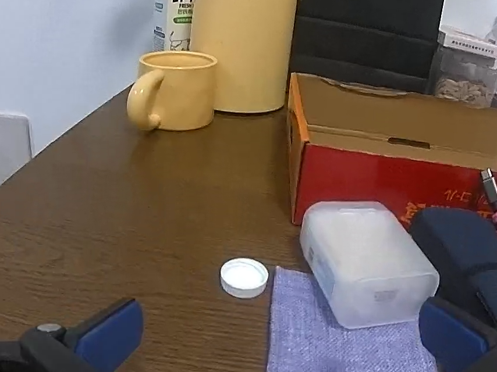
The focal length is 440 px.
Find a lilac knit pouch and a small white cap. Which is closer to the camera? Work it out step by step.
Lilac knit pouch: pixel (343, 358), depth ~ 22.8 cm
Small white cap: pixel (244, 276), depth ~ 27.2 cm
Compare the depths: 22.8 < 27.2
Answer: lilac knit pouch
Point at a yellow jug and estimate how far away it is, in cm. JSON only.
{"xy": [249, 3], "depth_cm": 50.1}
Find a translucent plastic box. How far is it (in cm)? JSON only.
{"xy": [366, 265], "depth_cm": 24.6}
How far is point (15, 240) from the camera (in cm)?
27.9
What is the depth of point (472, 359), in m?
0.100
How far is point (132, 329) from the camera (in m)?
0.125
